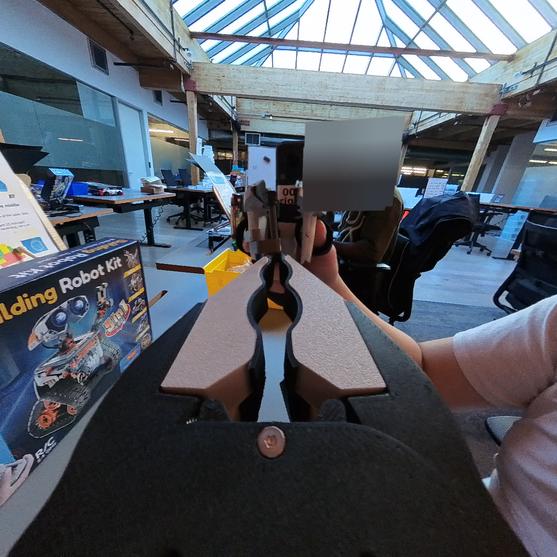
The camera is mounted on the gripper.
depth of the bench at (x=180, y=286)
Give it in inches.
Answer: 29.7
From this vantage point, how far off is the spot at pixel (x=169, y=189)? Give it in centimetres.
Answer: 419.9
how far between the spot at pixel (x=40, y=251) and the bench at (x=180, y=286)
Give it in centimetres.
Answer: 38.7
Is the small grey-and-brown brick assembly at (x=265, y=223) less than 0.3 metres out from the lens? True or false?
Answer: True
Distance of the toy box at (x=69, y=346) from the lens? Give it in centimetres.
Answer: 30.3
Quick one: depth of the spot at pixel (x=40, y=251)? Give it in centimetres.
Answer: 38.0
